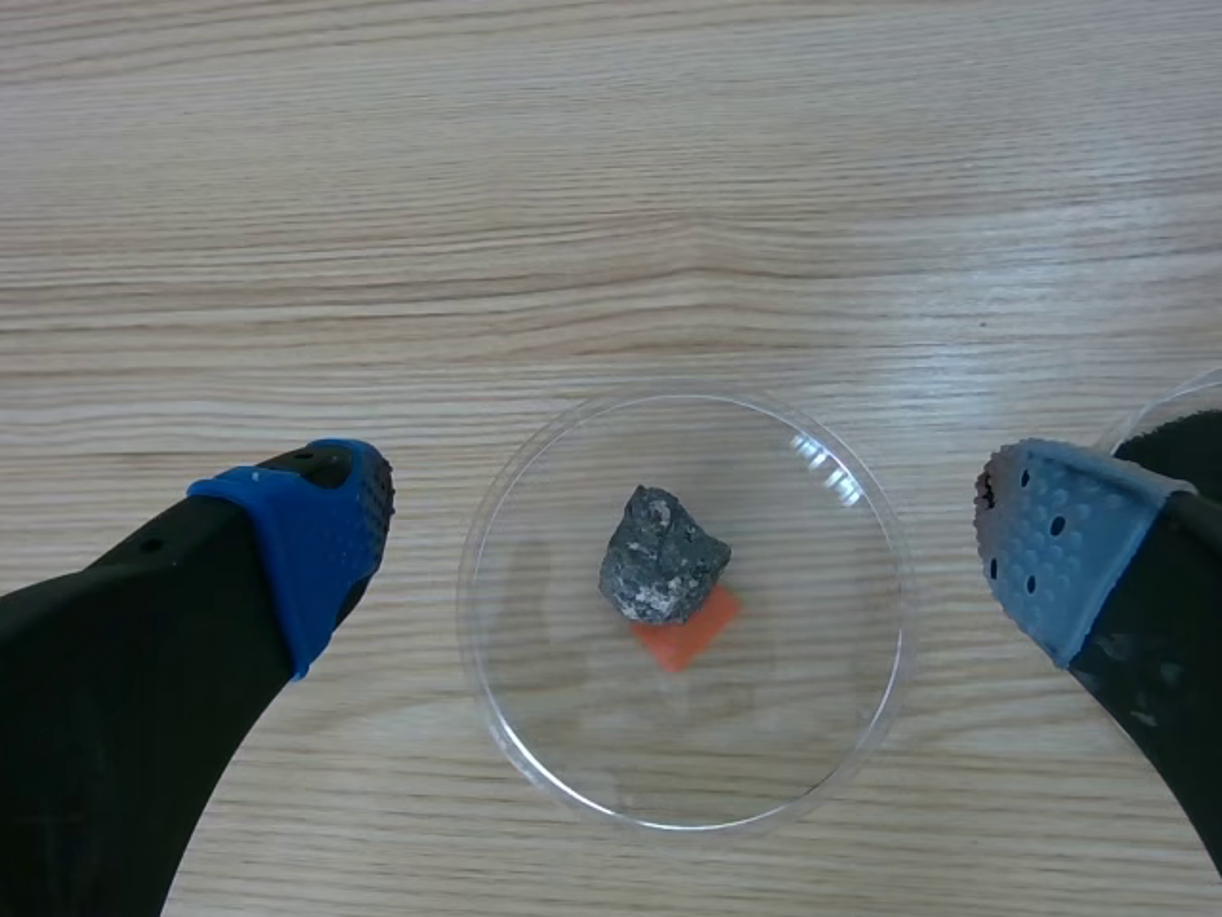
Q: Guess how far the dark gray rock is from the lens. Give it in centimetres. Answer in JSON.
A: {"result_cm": 15.6}
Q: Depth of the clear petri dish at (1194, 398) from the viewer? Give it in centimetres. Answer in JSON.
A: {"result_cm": 15.8}
